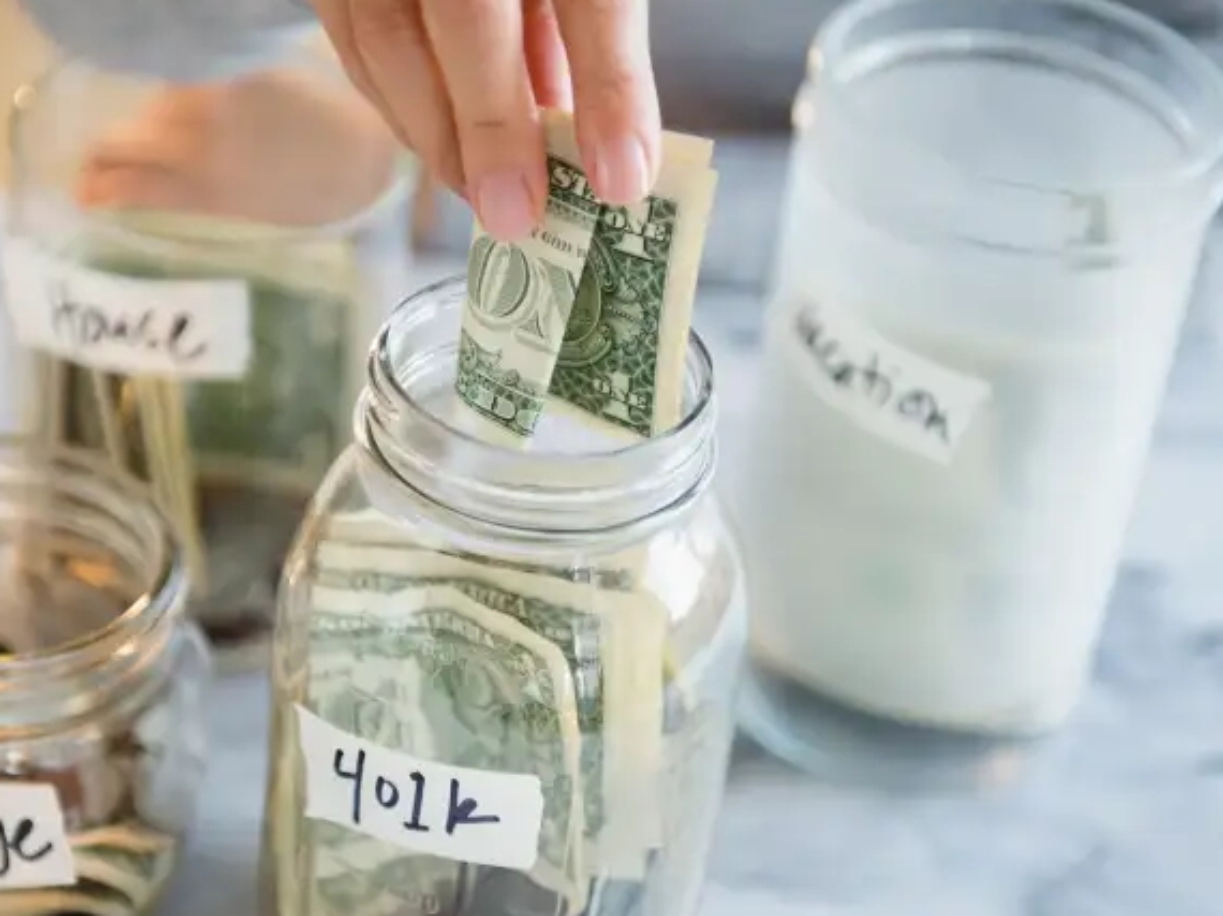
The estimated width of the jar with coins near (x=209, y=292) is 9.2 centimeters.
The real-world length of the jar with coins near (x=209, y=292) comes to approximately 13.8 centimeters.
The true length of the jar opening near (x=215, y=174), not its pixel size, is 9.5 centimeters.
For the dollar bill near (x=239, y=421), the width is 7.5 centimeters.
The dollar bill near (x=239, y=421) and the jar opening near (x=215, y=174) are 5.9 centimeters apart.
